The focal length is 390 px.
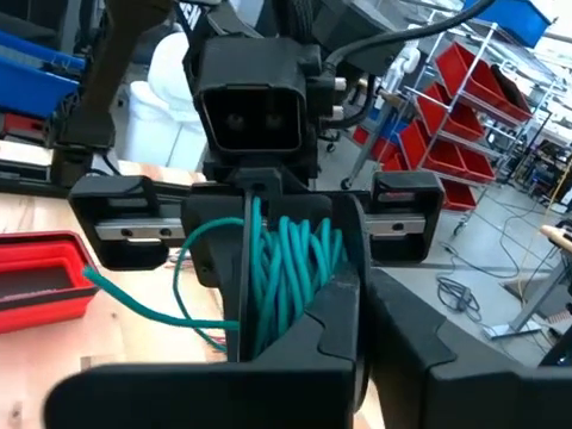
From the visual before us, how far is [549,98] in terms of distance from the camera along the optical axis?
175.02 inches

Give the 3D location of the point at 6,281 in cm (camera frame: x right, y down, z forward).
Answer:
(-31.7, 7.7, 47.1)

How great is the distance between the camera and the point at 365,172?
11.992 feet

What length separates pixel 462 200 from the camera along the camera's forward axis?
11.051ft

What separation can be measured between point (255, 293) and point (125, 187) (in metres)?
0.110

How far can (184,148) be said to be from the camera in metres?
2.128

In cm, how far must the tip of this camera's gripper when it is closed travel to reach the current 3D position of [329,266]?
1.1

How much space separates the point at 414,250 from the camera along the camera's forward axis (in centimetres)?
21.3

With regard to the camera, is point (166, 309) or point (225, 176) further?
point (166, 309)

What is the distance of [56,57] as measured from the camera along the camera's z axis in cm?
190.0

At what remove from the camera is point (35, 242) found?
1.617 ft

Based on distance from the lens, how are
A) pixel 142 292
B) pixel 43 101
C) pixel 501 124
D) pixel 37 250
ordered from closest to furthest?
1. pixel 37 250
2. pixel 142 292
3. pixel 43 101
4. pixel 501 124

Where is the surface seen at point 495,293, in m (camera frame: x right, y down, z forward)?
(1.643, 0.624, 2.869)

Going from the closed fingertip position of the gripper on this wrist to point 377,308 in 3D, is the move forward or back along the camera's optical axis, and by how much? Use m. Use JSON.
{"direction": "back", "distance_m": 0.025}

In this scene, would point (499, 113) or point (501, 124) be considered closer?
point (499, 113)

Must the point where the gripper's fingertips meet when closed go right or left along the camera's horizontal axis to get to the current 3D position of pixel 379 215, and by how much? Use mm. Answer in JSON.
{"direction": "right", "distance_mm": 28}

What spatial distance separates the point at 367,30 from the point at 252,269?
6.51 inches

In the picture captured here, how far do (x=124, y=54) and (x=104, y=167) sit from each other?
0.804ft

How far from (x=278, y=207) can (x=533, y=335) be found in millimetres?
2991

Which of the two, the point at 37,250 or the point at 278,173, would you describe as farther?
the point at 37,250

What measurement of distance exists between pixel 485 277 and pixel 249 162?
3398mm

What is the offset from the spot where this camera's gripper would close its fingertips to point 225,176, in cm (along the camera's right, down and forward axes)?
(-5.1, -3.8, 9.3)

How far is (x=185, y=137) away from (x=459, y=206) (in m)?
2.462

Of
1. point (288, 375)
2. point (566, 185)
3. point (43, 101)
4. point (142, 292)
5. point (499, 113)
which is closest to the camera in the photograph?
point (288, 375)

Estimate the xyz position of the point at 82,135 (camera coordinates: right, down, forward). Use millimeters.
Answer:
(-304, -120, 615)

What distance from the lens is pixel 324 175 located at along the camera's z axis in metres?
3.737

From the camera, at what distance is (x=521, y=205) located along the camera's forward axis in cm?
495.4
